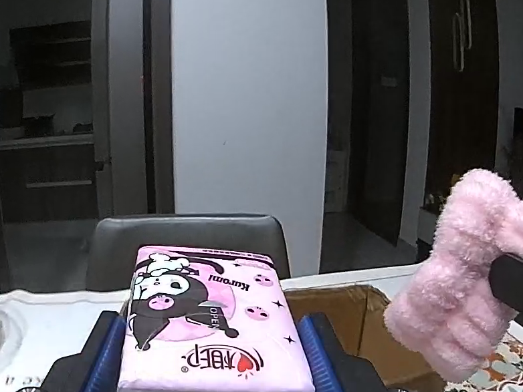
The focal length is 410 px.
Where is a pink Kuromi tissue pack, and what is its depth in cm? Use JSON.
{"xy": [215, 366], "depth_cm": 9.9}
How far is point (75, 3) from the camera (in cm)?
305.2
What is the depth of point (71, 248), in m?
2.777
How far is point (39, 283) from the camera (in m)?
2.203
